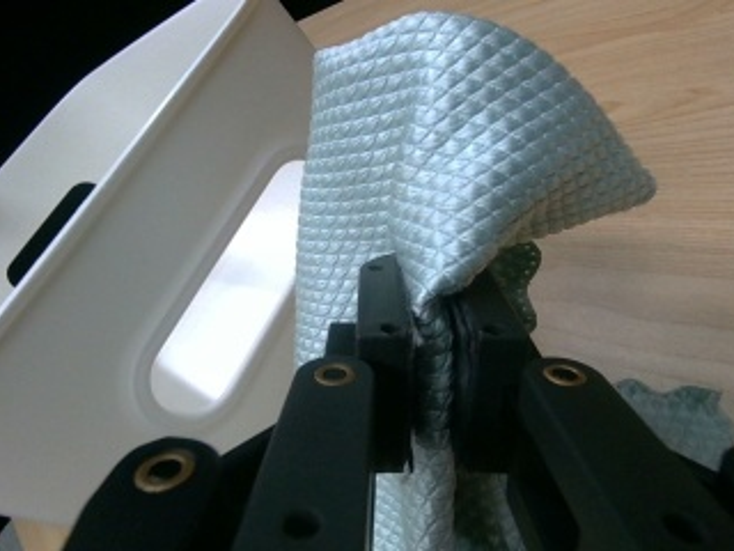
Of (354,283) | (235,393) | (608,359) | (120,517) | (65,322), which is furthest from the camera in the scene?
(235,393)

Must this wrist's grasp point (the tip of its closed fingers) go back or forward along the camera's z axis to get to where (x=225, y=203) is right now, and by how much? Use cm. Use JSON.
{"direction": "forward", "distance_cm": 5.7}

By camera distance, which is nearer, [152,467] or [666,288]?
[152,467]

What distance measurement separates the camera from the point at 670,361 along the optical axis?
16.3cm

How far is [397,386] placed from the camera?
7.9 cm

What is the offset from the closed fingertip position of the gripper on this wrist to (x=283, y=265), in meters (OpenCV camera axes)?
(-0.063, -0.013, 0.208)

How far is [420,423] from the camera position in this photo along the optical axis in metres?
0.09

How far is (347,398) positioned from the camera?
0.07m

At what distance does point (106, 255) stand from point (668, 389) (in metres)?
0.18

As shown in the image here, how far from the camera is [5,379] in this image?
0.485 feet

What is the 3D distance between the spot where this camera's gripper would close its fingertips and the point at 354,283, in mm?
13

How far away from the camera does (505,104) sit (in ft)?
0.28

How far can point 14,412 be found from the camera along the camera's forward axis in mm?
152

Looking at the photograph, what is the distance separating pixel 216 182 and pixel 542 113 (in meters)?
0.11

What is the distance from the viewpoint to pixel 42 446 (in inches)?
6.27

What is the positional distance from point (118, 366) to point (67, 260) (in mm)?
39

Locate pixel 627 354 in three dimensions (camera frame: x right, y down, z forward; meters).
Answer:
(0.091, 0.028, 0.172)

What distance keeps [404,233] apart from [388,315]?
0.02m

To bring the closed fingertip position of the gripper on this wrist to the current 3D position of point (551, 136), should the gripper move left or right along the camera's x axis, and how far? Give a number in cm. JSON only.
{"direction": "right", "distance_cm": 2.2}

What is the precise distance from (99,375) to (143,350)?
1.5 centimetres

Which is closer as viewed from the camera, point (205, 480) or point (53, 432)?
point (205, 480)

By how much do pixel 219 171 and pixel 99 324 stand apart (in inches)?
2.44

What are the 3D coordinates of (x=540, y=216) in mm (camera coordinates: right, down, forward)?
(32, -11, 92)

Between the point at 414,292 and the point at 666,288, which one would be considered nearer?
the point at 414,292

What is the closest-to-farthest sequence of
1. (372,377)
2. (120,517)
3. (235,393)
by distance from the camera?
(120,517) < (372,377) < (235,393)

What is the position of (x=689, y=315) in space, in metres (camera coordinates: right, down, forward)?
(0.109, 0.014, 0.167)

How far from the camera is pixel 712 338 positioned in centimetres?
15.9
